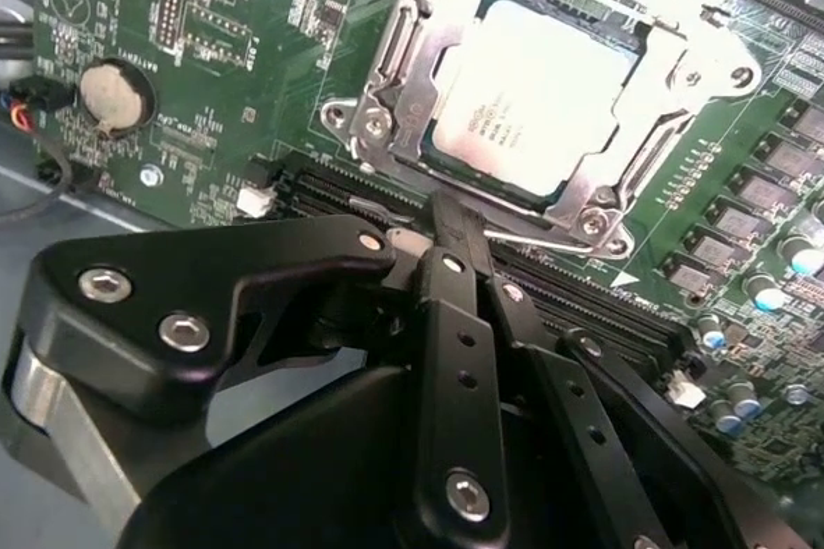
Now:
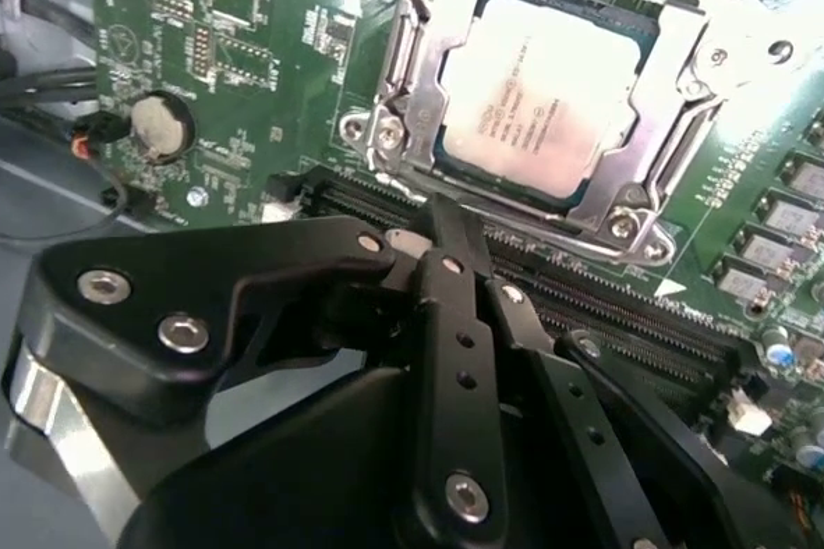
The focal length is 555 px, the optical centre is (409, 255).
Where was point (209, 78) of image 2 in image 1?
[176, 50]
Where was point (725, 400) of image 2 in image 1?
[667, 379]
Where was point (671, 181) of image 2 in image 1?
[639, 185]
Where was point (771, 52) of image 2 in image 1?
[733, 76]
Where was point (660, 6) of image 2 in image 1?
[648, 26]
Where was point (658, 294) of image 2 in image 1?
[614, 285]
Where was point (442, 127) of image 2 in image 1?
[432, 121]
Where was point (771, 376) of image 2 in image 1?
[704, 357]
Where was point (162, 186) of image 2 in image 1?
[108, 161]
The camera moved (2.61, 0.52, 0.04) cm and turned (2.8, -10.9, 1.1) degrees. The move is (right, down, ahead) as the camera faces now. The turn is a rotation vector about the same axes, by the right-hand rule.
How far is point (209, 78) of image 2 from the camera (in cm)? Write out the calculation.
In image 1: (176, 50)
Lens distortion: small
Corrected for the turn = (176, 50) rotated by (-2.8, 10.9, -1.1) degrees = (292, 94)
Disparity in x = 292 − 209 = 83 px
Pixels from centre = 292 − 409 = -117 px
Depth = (focal length × move right − pixels from centre × move ahead) / disparity = (555 × 2.61 − (-117) × 0.04) / 83 = (1448.55 − (-4.68)) / 83 = 1453.23 / 83 = 17.5 cm
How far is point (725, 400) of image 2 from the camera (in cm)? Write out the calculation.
In image 1: (667, 379)
Lens distortion: small
Corrected for the turn = (667, 379) rotated by (-2.8, 10.9, -1.1) degrees = (818, 418)
Disparity in x = 818 − 725 = 93 px
Pixels from centre = 818 − 409 = 409 px
Depth = (focal length × move right − pixels from centre × move ahead) / disparity = (555 × 2.61 − 409 × 0.04) / 93 = (1448.55 − 16.36) / 93 = 1432.19 / 93 = 15.4 cm
